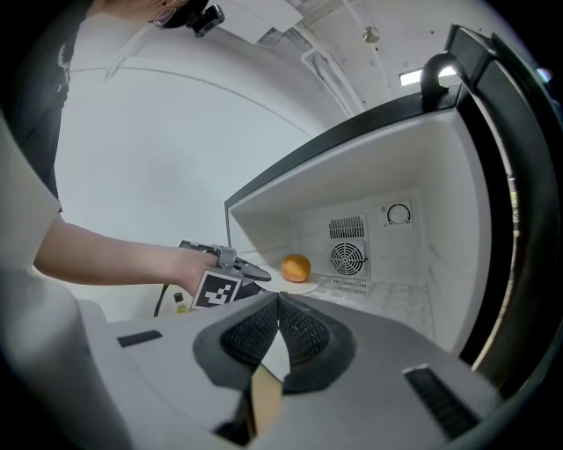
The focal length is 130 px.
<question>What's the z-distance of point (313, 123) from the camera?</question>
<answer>Estimated at 53.6 inches.</answer>
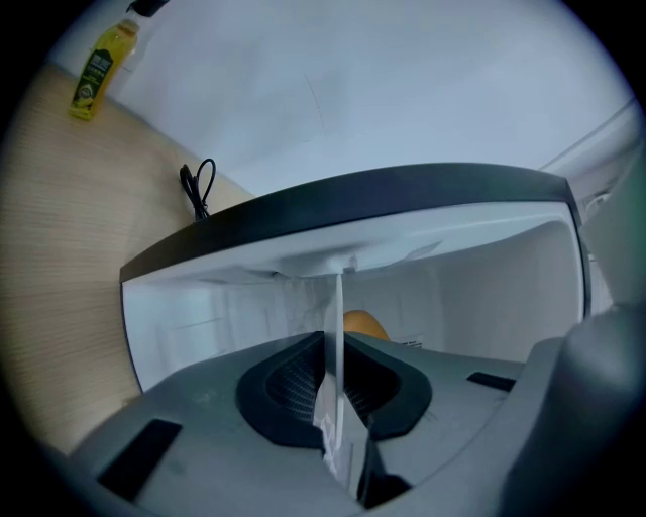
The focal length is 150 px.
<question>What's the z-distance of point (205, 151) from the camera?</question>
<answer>Estimated at 9.9 inches.</answer>
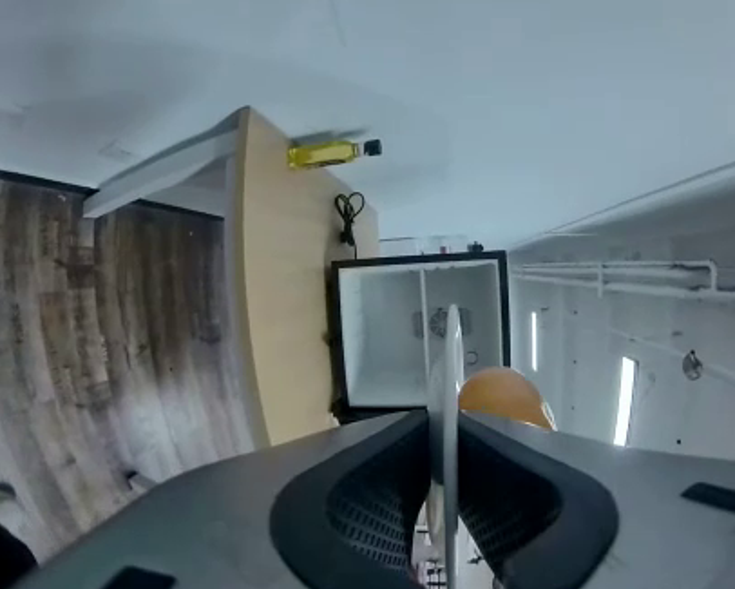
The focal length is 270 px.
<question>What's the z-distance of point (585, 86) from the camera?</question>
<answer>Estimated at 11.6 inches.</answer>
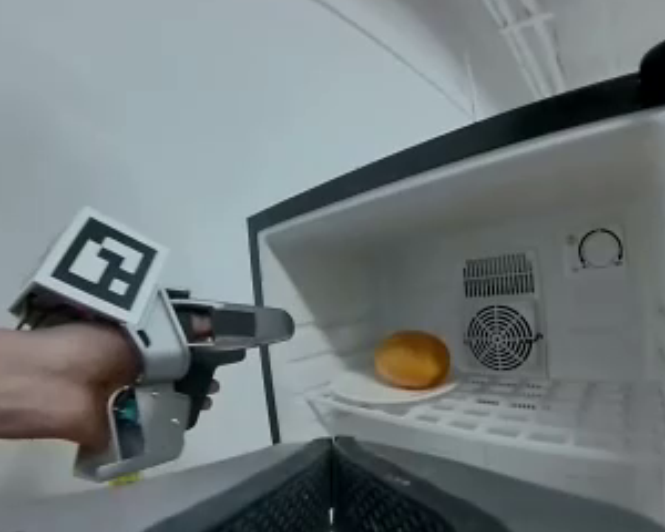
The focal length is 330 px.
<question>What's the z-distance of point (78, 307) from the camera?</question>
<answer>Estimated at 6.4 inches.</answer>
